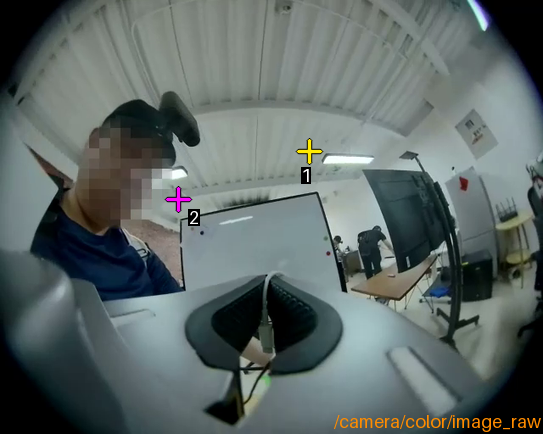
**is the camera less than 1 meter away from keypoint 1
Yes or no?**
No

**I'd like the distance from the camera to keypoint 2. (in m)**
2.58 meters

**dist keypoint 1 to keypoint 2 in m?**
3.00 meters

